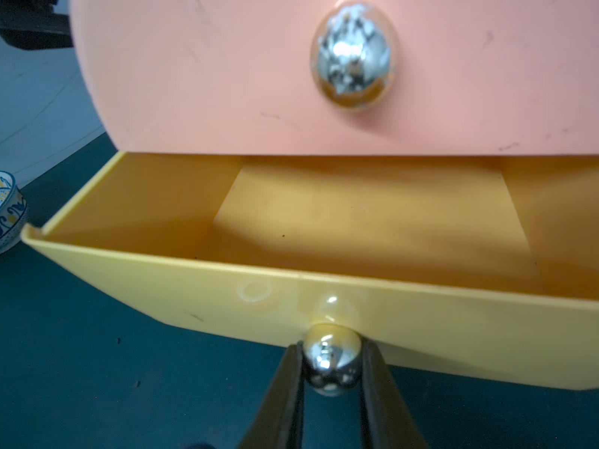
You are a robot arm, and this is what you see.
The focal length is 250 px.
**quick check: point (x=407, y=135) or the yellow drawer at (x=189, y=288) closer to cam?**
point (x=407, y=135)

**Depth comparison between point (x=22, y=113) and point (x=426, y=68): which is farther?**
point (x=22, y=113)

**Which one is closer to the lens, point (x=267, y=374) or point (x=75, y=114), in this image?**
point (x=267, y=374)

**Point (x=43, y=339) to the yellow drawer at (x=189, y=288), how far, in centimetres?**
29.5 centimetres

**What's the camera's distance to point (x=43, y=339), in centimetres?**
27.2 centimetres

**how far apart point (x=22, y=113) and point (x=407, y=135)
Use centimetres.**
61.7 centimetres

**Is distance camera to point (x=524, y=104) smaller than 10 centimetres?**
yep

